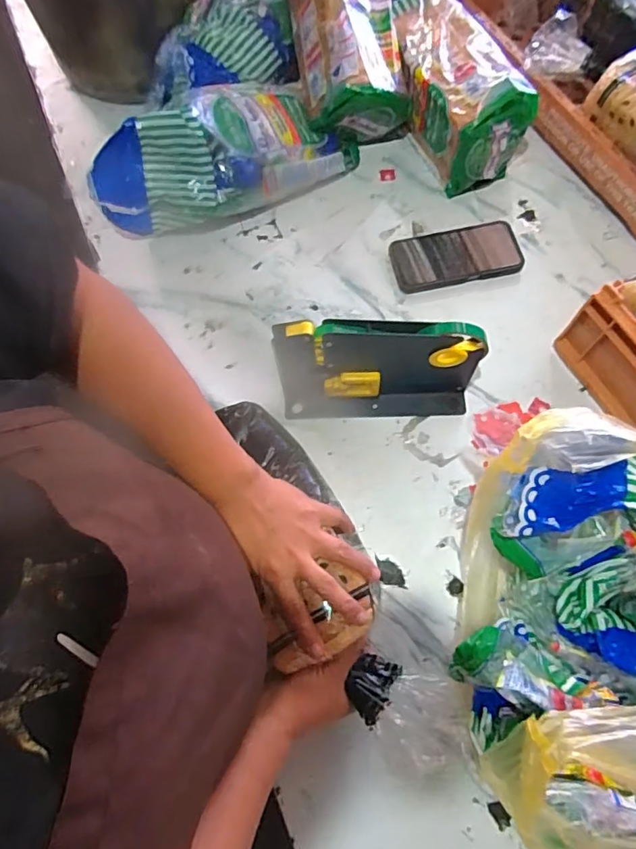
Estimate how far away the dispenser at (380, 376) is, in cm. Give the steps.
Edge pixels: (273, 350), (489, 350)
True size across the view ≈ 23.5 cm
Size in the image = 489 − 273 = 216 px
Focal length ≈ 520 px
Depth = focal length × true size ÷ size in the image = 520 × 23.5 ÷ 216 = 56.6 cm
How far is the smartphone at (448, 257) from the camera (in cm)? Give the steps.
Edge pixels: (392, 269), (518, 244)
True size across the view ≈ 17.1 cm
Size in the image = √((518 − 392)² + (269 − 244)²) = 128 px
Depth = focal length × true size ÷ size in the image = 520 × 17.1 ÷ 128 = 69.5 cm
